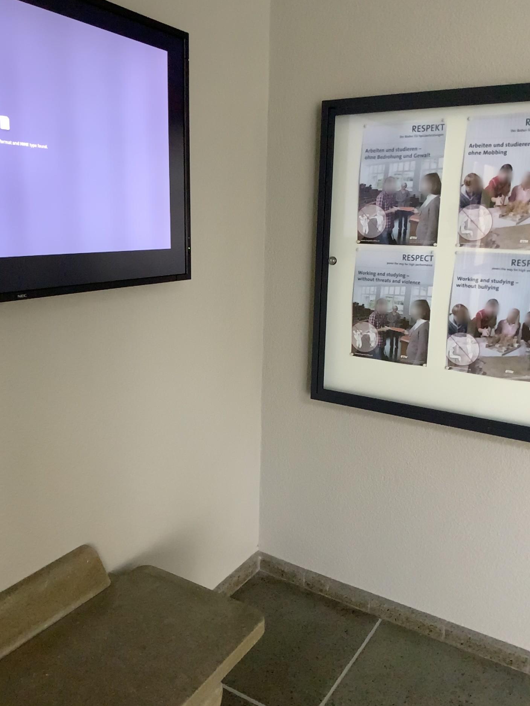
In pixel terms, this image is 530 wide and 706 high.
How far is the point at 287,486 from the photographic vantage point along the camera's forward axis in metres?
2.64

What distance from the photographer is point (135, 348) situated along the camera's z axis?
1.92 m

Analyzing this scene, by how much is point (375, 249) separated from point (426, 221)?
0.70 ft

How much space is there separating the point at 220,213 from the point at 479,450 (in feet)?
4.17

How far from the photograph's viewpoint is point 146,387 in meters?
1.99

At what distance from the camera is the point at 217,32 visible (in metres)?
2.02

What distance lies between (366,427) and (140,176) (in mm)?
1282

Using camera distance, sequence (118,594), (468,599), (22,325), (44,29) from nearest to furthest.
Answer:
(44,29) → (22,325) → (118,594) → (468,599)

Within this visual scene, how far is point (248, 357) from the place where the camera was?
2.50 m

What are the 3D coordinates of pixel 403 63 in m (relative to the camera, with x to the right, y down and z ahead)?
(0.47, -0.98, 2.03)

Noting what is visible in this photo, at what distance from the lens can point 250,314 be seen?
2.47 m

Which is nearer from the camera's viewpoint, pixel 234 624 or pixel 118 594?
pixel 234 624

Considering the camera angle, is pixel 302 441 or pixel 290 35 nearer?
pixel 290 35

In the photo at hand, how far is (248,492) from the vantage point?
2.64 m

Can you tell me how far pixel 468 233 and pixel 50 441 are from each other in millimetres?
1484

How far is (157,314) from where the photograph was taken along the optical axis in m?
1.98

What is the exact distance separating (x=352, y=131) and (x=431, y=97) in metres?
0.30

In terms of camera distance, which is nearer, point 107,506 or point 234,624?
point 234,624

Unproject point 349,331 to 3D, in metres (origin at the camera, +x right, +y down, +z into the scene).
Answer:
(0.33, -0.08, 2.33)

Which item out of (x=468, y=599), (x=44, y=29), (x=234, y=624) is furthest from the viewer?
(x=468, y=599)

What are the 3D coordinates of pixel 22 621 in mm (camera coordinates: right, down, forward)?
(-651, 723, 1618)

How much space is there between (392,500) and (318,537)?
41 centimetres

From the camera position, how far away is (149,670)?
5.00 feet
